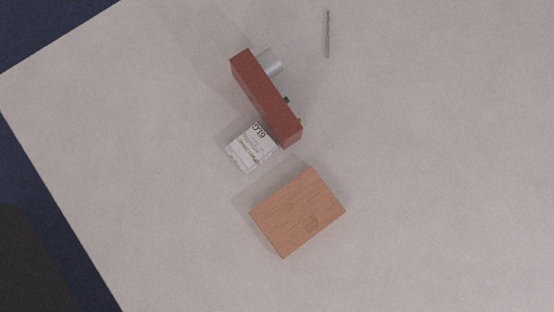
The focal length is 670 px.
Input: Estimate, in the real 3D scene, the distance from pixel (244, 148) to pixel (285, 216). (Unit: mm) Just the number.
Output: 112
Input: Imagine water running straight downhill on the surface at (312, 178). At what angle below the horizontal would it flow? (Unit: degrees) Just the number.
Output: 0
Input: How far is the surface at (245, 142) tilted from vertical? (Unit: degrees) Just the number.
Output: 90
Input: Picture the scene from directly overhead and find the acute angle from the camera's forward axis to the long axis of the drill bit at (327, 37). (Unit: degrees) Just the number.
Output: 2
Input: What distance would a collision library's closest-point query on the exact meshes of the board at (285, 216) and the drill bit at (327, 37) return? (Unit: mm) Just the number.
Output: 163
